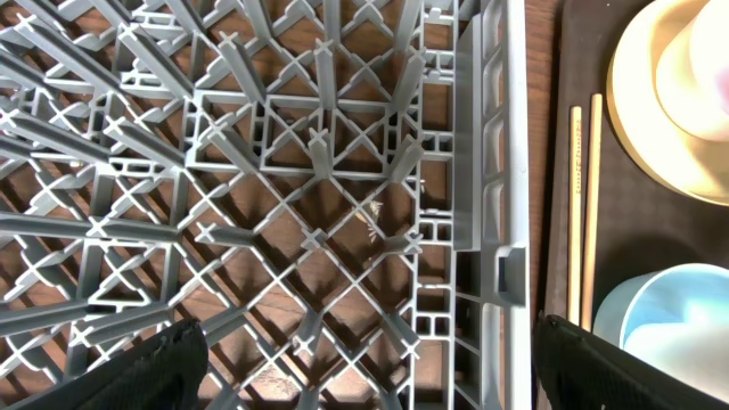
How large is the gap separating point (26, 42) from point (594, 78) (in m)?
0.448

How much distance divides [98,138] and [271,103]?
0.129 metres

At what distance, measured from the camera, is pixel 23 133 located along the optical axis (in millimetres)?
198

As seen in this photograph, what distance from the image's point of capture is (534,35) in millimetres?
313

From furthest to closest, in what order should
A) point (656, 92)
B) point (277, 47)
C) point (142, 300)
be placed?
point (656, 92), point (277, 47), point (142, 300)

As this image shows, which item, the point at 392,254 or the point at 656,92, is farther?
the point at 656,92

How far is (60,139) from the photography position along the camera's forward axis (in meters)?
0.220

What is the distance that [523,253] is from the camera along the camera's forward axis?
0.189 meters

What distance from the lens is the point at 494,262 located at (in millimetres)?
210

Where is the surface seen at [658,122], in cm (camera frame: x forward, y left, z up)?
(30.7, -24.4, 7.0)

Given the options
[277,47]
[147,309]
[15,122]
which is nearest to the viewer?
[15,122]

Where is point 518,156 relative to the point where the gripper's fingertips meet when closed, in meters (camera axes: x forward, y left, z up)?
(0.100, -0.081, 0.060)

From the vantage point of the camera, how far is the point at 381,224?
0.283 meters

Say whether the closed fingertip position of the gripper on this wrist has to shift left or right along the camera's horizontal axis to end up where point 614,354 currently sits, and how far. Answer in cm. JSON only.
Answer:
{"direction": "right", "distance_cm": 4.7}

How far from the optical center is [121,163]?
26.5 centimetres

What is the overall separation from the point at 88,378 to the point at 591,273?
1.029 ft

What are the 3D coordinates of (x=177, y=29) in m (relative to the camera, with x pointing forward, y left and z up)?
(0.279, 0.145, 0.135)

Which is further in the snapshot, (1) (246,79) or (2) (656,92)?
(2) (656,92)

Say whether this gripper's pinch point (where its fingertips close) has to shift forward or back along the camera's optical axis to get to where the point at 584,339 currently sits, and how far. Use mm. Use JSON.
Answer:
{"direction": "back", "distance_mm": 22}

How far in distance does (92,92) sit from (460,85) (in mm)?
276

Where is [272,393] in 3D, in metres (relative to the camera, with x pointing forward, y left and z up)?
(0.264, 0.068, -0.134)

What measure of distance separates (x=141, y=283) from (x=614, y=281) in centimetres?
35.5

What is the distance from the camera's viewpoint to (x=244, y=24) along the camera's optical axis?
11.61 inches

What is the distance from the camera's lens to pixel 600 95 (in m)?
0.306

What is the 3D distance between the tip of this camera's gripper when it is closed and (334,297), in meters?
0.177

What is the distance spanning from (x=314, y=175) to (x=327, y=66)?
81 millimetres
